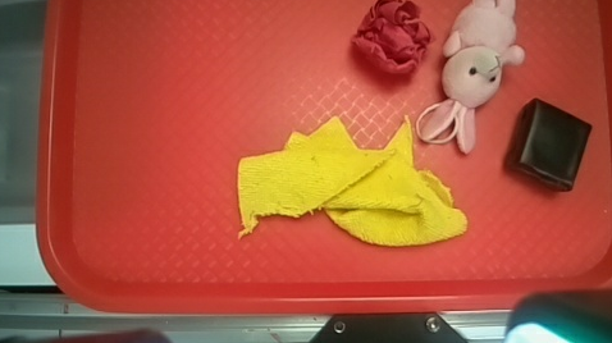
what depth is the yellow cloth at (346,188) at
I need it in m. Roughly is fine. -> The yellow cloth at (346,188) sits about 0.27 m away.
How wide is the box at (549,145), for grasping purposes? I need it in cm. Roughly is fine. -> Just about 4 cm.
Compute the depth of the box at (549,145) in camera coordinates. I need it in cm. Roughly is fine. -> Around 26 cm.
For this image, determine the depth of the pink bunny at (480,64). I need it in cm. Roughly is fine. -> Around 25 cm.
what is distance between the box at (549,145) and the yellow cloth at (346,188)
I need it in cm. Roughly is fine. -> Estimated: 13 cm.
